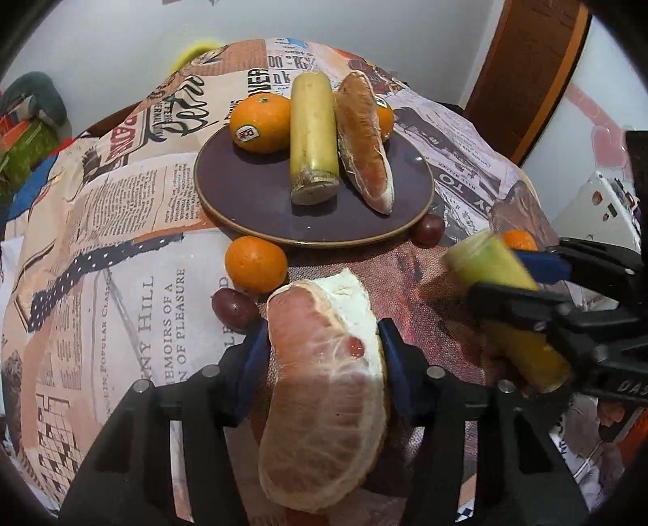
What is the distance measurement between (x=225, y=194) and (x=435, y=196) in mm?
165

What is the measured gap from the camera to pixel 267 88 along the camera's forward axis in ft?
1.150

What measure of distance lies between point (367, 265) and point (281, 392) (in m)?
0.088

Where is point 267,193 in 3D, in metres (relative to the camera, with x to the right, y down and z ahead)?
(-0.042, -0.050, 0.175)

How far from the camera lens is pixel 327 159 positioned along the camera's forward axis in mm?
147

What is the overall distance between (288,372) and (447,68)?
7.597 ft

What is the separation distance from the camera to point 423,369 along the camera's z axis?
7.9 centimetres

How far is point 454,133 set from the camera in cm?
29.5

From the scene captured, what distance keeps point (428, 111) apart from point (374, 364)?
369 mm

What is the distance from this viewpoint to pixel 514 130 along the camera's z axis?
1.332 m

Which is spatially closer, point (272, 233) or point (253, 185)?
point (272, 233)

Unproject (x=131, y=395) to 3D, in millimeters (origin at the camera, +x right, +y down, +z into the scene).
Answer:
(-65, 45, 55)

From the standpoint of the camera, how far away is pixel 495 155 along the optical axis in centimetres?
30.1

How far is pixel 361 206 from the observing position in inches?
6.95

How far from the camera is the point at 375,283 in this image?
0.465ft

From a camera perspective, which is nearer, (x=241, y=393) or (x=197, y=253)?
(x=241, y=393)

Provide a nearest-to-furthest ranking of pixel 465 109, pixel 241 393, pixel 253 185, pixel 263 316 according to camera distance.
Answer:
pixel 241 393, pixel 263 316, pixel 253 185, pixel 465 109

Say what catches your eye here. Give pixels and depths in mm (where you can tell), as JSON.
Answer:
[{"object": "dark plate", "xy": [251, 202], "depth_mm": 164}, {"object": "pink pomelo wedge", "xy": [324, 380], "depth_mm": 93}, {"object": "brown door", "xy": [526, 60]}, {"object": "newspaper-print cloth", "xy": [134, 251], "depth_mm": 128}]
